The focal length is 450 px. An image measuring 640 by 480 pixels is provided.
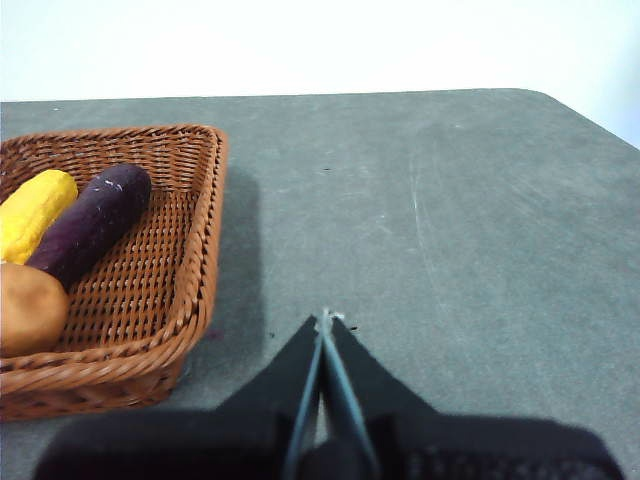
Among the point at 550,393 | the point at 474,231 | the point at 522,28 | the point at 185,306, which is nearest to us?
the point at 185,306

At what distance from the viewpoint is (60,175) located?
0.37m

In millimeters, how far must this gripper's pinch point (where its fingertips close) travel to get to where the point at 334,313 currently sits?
182

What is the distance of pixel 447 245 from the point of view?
0.37 m

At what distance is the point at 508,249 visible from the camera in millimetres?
364

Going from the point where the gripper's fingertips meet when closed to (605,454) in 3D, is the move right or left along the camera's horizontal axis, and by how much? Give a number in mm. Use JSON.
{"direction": "right", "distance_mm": 32}

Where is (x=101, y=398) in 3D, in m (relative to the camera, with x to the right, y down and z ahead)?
(-0.105, 0.074, 0.209)

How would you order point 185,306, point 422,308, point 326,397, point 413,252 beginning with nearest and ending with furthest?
point 326,397, point 185,306, point 422,308, point 413,252

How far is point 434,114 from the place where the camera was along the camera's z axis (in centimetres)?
63.7

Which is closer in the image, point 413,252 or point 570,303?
point 570,303

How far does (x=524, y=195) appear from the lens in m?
0.44

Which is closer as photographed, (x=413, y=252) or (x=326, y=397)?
(x=326, y=397)

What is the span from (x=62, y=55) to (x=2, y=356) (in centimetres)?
58.0

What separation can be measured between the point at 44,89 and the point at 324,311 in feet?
2.04

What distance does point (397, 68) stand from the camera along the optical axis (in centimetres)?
69.4

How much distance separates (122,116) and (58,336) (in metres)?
0.46

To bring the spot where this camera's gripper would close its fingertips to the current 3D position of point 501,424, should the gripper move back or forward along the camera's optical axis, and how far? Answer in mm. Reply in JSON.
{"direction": "back", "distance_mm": 66}

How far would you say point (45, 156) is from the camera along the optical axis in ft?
1.28

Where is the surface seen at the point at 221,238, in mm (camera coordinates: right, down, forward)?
(-89, 0, 378)

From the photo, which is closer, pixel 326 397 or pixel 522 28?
pixel 326 397

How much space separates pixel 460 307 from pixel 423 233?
0.09 metres

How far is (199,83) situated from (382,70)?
0.915 ft

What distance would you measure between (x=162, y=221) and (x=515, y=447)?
0.36m

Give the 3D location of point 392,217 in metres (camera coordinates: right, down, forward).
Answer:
(0.058, -0.019, 0.407)

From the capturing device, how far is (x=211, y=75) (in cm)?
67.8

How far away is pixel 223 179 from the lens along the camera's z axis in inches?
13.35

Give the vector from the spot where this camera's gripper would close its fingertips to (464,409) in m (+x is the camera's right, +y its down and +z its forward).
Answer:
(0.072, 0.062, 0.120)
